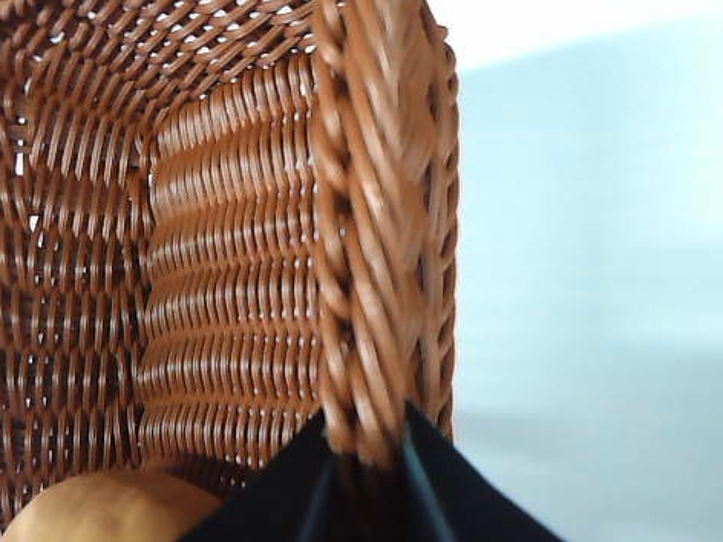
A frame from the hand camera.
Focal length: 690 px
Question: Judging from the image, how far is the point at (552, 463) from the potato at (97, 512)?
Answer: 16.8 cm.

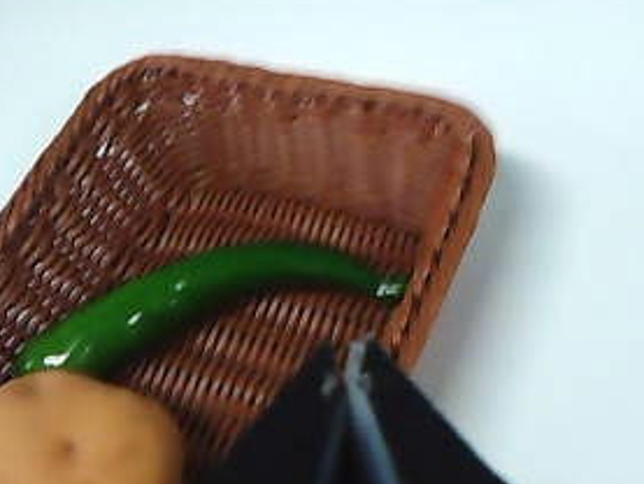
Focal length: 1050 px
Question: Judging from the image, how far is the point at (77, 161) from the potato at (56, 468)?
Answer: 15.0 cm.

